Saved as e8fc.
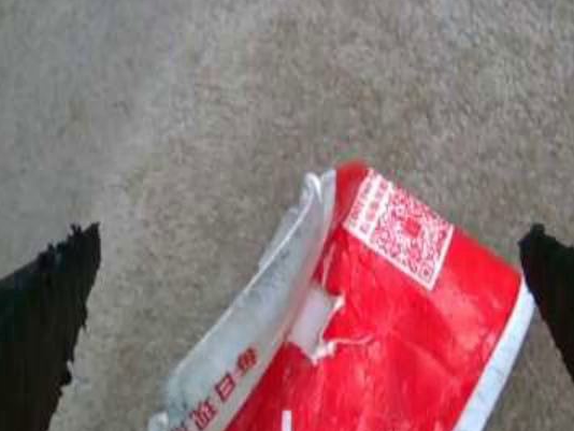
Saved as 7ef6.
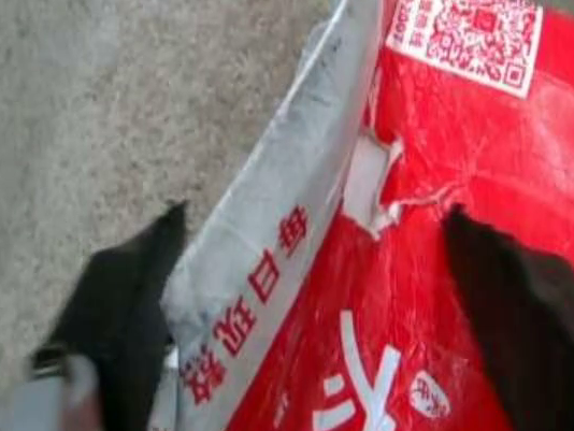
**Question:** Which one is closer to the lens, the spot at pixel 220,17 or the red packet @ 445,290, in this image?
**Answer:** the red packet @ 445,290

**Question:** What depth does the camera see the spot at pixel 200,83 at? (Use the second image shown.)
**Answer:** 0.181 meters

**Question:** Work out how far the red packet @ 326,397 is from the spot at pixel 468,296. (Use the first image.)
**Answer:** 0.056 meters

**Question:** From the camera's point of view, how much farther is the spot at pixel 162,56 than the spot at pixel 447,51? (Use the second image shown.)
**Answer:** 0.047 meters

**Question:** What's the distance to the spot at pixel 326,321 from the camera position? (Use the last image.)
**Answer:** 0.132 meters

